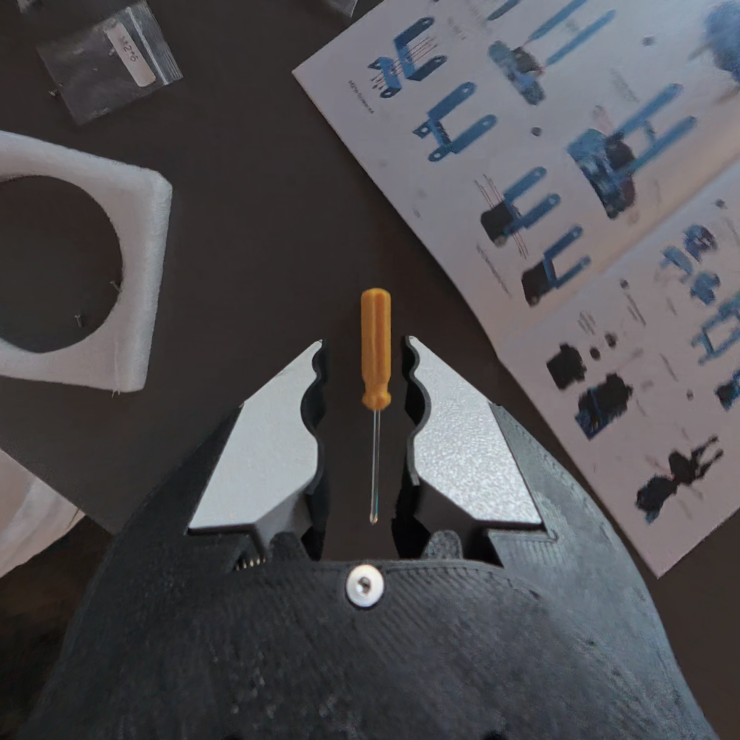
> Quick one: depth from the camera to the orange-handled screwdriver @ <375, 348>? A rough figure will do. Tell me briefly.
I'd say 18 cm.
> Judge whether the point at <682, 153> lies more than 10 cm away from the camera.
Yes
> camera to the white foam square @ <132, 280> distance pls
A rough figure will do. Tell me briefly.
17 cm or so.
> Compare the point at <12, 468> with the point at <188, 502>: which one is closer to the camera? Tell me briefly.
The point at <188, 502>, by the look of it.
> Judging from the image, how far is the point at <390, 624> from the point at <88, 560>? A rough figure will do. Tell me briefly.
That's roughly 152 cm.
